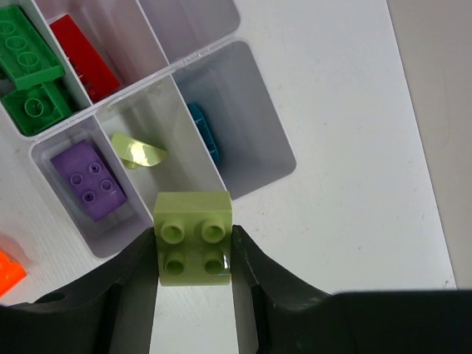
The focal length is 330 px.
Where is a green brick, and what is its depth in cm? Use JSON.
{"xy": [191, 220], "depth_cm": 13.2}
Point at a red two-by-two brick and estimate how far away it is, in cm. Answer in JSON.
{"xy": [99, 81], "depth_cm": 26.0}
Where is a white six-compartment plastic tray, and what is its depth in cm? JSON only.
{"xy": [210, 67], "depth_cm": 24.1}
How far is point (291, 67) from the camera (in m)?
0.376
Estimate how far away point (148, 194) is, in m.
0.311
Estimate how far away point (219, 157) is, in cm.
30.5
